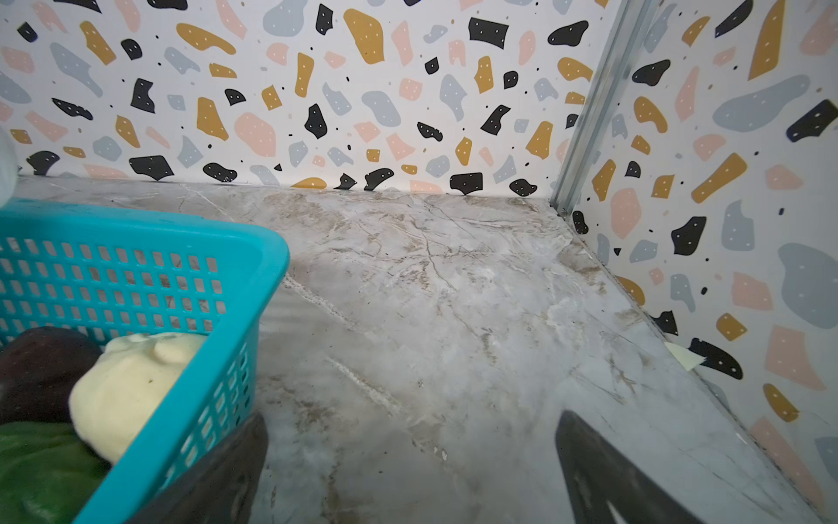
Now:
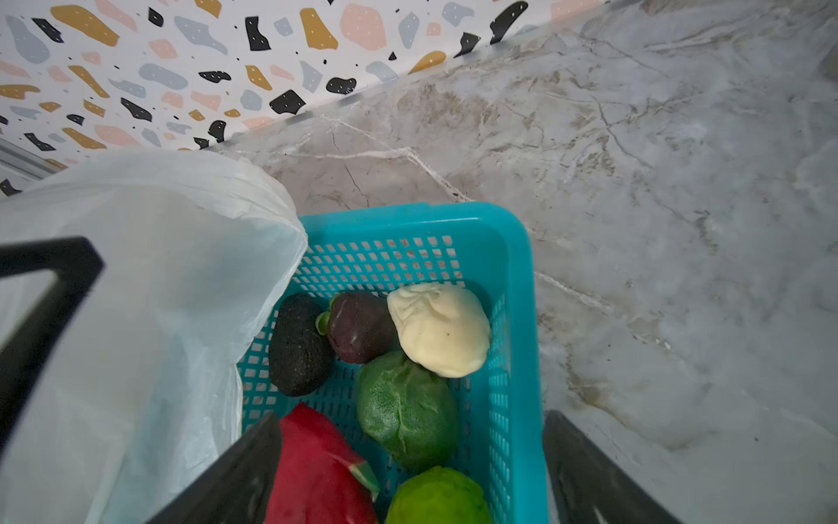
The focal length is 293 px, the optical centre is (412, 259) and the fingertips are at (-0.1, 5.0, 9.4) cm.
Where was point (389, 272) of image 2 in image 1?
[132, 311]
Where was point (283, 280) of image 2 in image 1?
out of view
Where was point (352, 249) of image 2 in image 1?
[85, 259]
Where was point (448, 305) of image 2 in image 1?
[178, 345]
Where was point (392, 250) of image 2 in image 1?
[140, 270]
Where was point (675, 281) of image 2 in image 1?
[460, 385]
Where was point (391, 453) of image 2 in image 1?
out of view
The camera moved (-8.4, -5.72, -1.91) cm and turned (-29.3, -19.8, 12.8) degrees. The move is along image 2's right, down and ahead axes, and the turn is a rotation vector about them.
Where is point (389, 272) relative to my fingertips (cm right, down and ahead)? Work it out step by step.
Match in image 1: (132, 311)
Lens distortion: small
With the camera's turn undone = (132, 311) rotated by (29.3, 19.8, -12.8) degrees = (281, 202)
Shift in x = 281 - 389 = -108 px
Pixels from centre = 281 - 412 = -131 px
Depth = (focal length * move right - pixels from centre * move ahead) / shift = (293 * (-8.4) - (-131) * (-1.91)) / (-108) = (-2461.2 - 250.21) / (-108) = -2711.41 / (-108) = 25.1 cm
Right of the camera = (x - centre x) * depth / focal length = (389 - 412) * 25.1 / 293 = -2.0 cm
Down from the camera = (y - centre y) * depth / focal length = (272 - 259) * 25.1 / 293 = 1.1 cm
Offset = (right, down, depth) - fingertips = (-2.0, 1.1, 25.1) - (-0.1, 5.0, 9.4) = (-1.9, -3.9, 15.7) cm
Between the fingers? no
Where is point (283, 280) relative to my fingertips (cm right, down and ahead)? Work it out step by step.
Match in image 1: out of view, so can't triangulate
Depth by eye ≈ 20.0 cm
Right of the camera = (x - centre x) * depth / focal length = (283 - 412) * 20.0 / 293 = -8.8 cm
Down from the camera = (y - centre y) * depth / focal length = (280 - 259) * 20.0 / 293 = 1.4 cm
Offset = (right, down, depth) - fingertips = (-8.8, 1.4, 20.0) - (-0.1, 5.0, 9.4) = (-8.7, -3.6, 10.6) cm
Between the fingers? no
